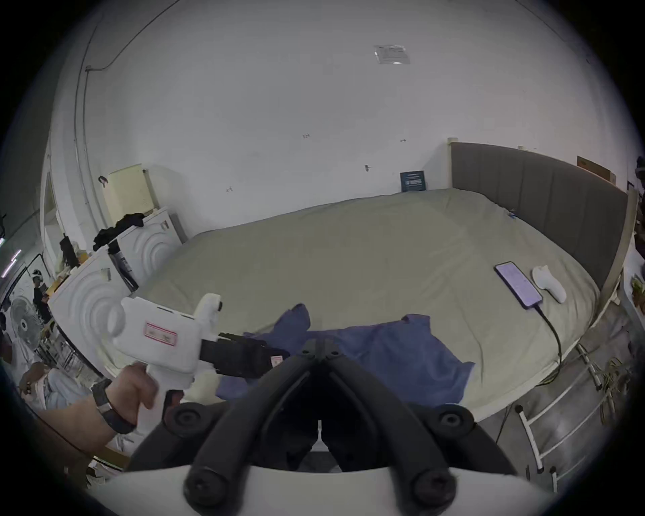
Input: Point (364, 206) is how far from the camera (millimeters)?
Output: Roughly 1013mm from the viewpoint.
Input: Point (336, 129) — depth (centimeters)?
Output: 101.4cm.
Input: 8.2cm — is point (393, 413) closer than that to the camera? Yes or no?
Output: Yes
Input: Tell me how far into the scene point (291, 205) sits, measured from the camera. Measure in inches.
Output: Approximately 50.6in.
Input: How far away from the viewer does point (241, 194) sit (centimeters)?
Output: The depth is 126.0cm.
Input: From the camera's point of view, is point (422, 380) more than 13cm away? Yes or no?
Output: Yes
